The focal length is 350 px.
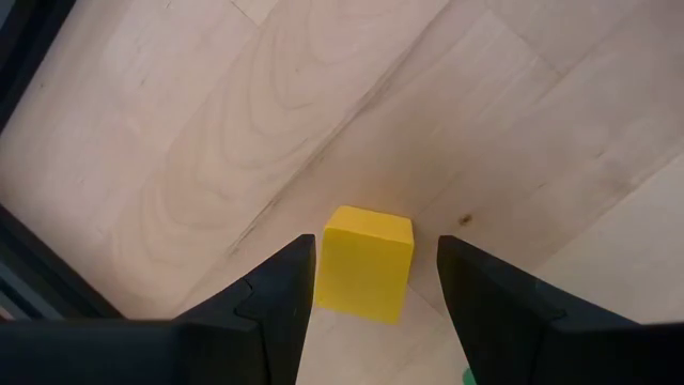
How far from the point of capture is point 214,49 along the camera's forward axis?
13.3 cm

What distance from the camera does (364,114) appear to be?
0.129 meters

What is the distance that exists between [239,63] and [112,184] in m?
0.080

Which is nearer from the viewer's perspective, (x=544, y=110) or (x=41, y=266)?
(x=544, y=110)

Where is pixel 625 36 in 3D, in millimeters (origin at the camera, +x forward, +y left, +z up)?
(112, -92, 52)

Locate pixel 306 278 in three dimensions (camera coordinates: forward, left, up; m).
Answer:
(0.092, 0.010, -0.022)

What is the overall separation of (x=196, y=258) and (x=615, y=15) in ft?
0.595

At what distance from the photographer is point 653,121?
0.115 m

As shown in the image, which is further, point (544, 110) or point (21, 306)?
point (21, 306)

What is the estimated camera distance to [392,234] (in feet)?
0.358

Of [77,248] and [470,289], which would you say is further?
[77,248]

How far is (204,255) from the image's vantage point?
0.152 metres

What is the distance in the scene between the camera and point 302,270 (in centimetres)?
8.7

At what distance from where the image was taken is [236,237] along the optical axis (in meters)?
0.148

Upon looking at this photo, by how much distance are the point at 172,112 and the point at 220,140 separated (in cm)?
2.3

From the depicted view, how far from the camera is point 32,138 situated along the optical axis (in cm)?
15.3

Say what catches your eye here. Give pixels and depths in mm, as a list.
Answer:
- yellow cube (367, 262): 107 mm

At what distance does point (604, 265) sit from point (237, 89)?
154 mm
